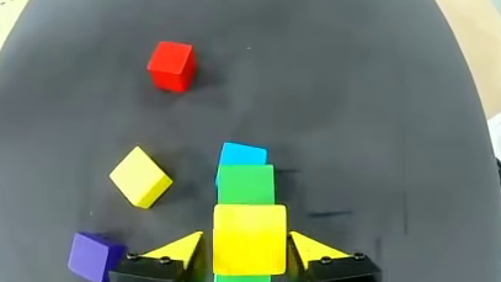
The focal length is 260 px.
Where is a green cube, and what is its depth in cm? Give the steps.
Location: (243, 184)
Edges: (218, 184), (273, 184)
Size in pixels = 273 - 218 = 55 px
Real size ≈ 2.9 cm
Distance = focal length * real size / size in pixels = 260 * 2.9 / 55 = 13.7 cm
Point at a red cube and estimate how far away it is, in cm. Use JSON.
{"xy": [171, 64], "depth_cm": 19.3}
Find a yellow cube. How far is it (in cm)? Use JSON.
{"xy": [137, 175], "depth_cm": 16.2}
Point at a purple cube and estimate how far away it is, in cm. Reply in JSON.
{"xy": [95, 255], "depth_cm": 13.9}
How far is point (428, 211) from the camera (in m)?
0.20
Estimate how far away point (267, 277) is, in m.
0.12
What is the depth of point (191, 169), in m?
0.20
